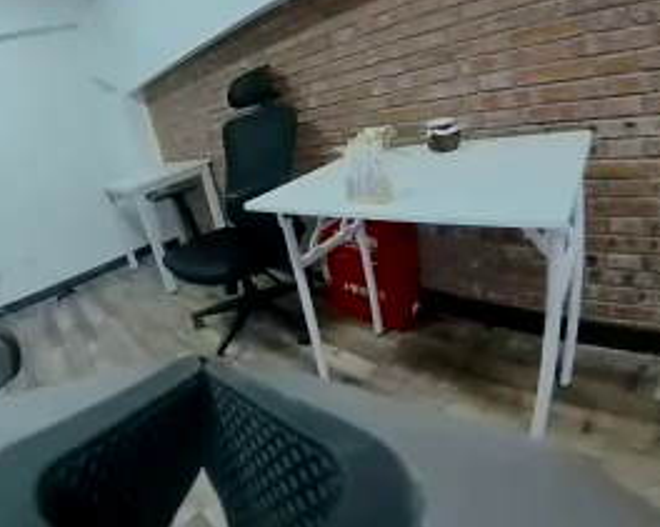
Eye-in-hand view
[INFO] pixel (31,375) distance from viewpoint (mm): 1606
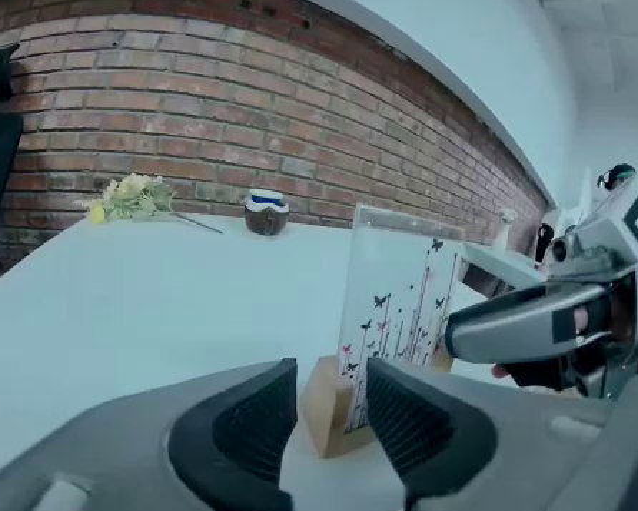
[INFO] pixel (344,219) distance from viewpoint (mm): 815
